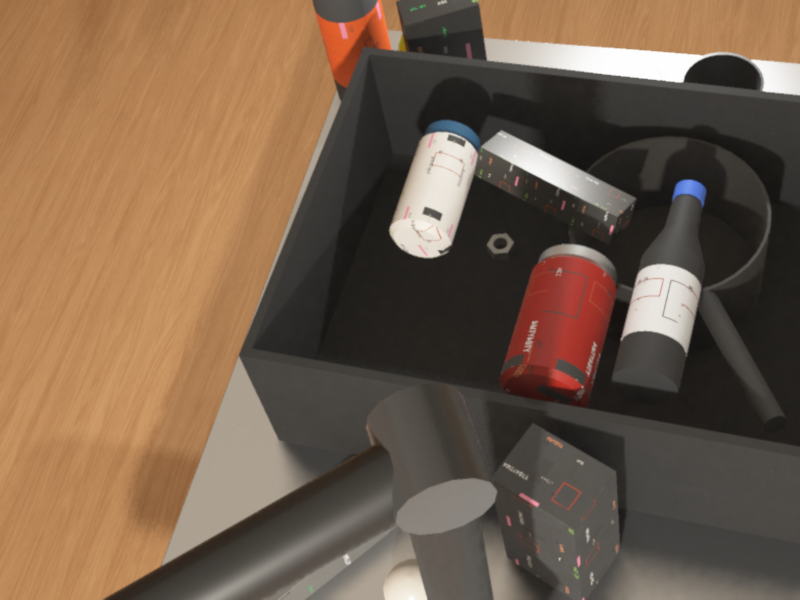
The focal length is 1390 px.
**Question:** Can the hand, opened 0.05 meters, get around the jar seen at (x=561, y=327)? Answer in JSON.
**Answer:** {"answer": false}

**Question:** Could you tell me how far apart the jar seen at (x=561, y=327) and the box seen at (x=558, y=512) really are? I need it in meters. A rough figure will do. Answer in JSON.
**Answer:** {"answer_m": 0.2}

